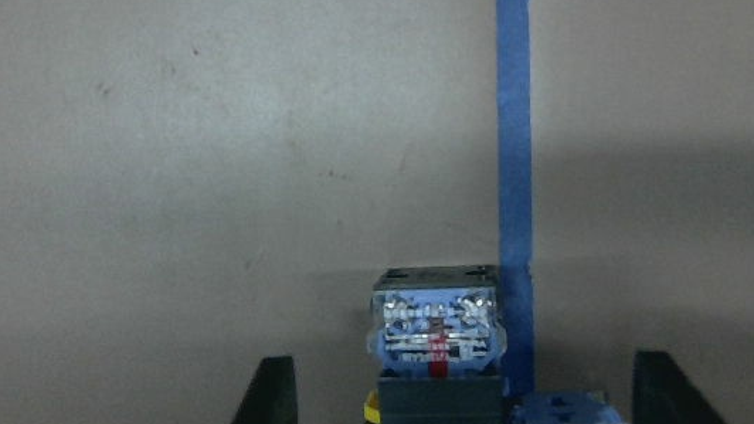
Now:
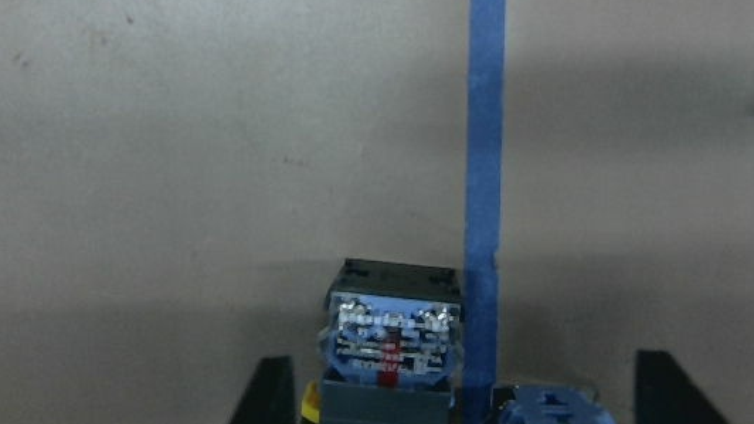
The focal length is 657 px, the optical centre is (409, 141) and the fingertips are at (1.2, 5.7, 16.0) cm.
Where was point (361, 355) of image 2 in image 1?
[409, 348]
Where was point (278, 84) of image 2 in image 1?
[324, 104]
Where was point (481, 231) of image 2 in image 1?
[514, 241]
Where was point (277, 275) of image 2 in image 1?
[324, 283]
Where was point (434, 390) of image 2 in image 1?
[483, 375]
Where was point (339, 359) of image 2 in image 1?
[390, 356]
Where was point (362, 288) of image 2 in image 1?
[401, 285]
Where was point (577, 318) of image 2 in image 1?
[611, 328]
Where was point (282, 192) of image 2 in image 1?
[328, 203]
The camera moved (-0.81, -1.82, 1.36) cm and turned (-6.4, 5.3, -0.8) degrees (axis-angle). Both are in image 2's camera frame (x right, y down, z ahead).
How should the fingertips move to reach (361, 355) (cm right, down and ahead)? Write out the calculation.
Same point in image 1: (409, 348)
Lens distortion: small
Corrected for the turn = (409, 348) rotated by (6.4, -5.3, 0.8) degrees = (347, 270)
Disparity in y = 270 - 355 = -85 px
Pixels from centre = 270 - 141 = 129 px
Depth = (focal length * move down - pixels from centre * move ahead) / disparity = (657 * (-1.82) - 129 * 1.36) / (-85) = (-1195.74 - 175.44) / (-85) = -1371.18 / (-85) = 16.1 cm
Right of the camera = (x - centre x) * depth / focal length = (361 - 409) * 16.1 / 657 = -1.2 cm
Down from the camera = (y - centre y) * depth / focal length = (355 - 141) * 16.1 / 657 = 5.2 cm
Offset = (right, down, depth) - fingertips = (-1.2, 5.2, 16.1) - (1.2, 5.7, 16.0) = (-2.4, -0.5, 0.1) cm
Is that point where the fingertips would close? maybe
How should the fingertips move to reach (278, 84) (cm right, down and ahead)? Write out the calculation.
Same point in image 1: (324, 104)
Lens distortion: small
Corrected for the turn = (324, 104) rotated by (6.4, -5.3, 0.8) degrees = (261, 27)
Disparity in y = 27 - 84 = -57 px
Pixels from centre = 27 - 141 = -114 px
Depth = (focal length * move down - pixels from centre * move ahead) / disparity = (657 * (-1.82) - (-114) * 1.36) / (-57) = (-1195.74 - (-155.04)) / (-57) = -1040.7 / (-57) = 18.3 cm
Right of the camera = (x - centre x) * depth / focal length = (278 - 409) * 18.3 / 657 = -3.6 cm
Down from the camera = (y - centre y) * depth / focal length = (84 - 141) * 18.3 / 657 = -1.6 cm
Offset = (right, down, depth) - fingertips = (-3.6, -1.6, 18.3) - (1.2, 5.7, 16.0) = (-4.8, -7.3, 2.3) cm
Is that point where the fingertips would close? no
